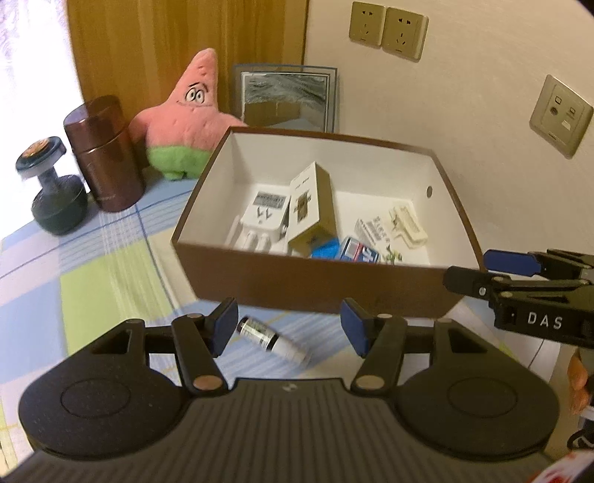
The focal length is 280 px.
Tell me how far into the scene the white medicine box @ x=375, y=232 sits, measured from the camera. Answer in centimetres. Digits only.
40.1
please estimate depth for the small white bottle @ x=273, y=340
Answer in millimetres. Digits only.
293
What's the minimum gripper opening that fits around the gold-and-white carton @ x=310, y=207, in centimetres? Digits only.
6.8
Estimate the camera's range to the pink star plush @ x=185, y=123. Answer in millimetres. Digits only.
414
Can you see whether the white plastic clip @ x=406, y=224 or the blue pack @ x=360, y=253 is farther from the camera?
white plastic clip
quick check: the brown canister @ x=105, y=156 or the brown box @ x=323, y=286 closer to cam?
brown box
